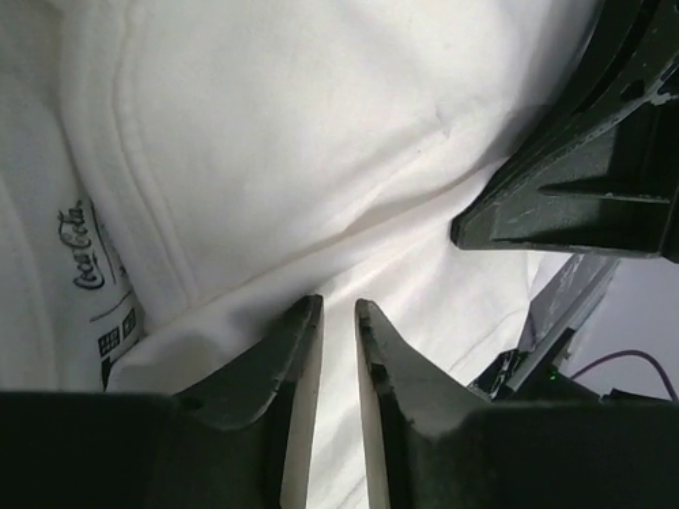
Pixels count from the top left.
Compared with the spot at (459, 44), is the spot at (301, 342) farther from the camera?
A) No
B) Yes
A
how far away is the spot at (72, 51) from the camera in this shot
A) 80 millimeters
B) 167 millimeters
A
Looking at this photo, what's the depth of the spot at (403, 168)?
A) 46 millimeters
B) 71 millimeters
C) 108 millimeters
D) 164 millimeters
D
